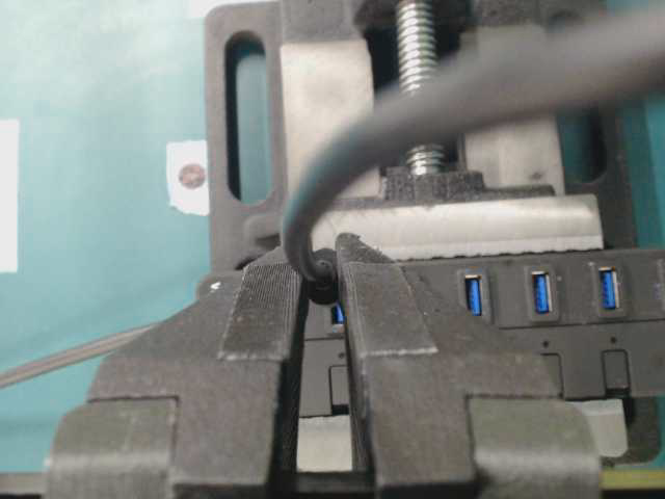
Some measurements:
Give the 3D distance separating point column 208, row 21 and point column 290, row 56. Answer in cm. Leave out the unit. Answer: 4.9
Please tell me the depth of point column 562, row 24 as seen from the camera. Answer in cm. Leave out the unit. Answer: 27.4
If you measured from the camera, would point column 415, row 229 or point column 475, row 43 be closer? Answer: point column 415, row 229
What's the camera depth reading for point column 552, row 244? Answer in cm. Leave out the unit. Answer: 21.1
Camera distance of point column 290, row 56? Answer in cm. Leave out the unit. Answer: 24.7
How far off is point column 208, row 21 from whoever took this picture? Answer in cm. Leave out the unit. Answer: 27.4
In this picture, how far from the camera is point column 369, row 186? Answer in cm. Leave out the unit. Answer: 22.9
